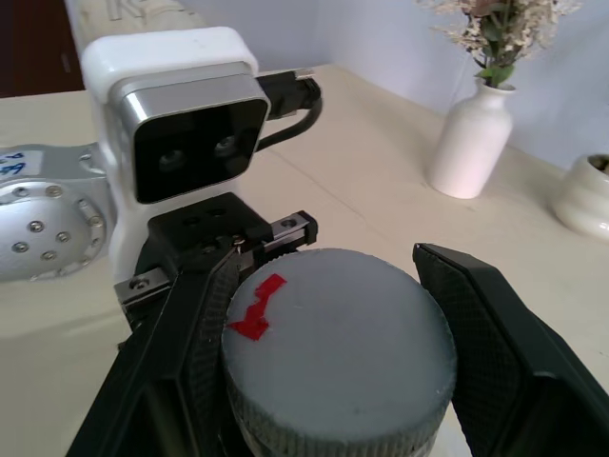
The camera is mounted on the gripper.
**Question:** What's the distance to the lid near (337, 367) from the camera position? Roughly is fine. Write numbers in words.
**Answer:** Seven centimetres

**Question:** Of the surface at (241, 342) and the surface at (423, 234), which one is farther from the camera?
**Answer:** The surface at (423, 234)

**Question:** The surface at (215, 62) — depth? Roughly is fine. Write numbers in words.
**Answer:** Ten centimetres

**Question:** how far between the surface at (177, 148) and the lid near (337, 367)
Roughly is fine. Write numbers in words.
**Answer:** Seven centimetres

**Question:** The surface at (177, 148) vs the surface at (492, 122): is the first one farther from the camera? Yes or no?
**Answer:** No

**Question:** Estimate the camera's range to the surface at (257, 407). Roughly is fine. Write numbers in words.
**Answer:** Six centimetres

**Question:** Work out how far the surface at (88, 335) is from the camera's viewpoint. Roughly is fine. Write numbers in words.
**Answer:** Twenty-seven centimetres

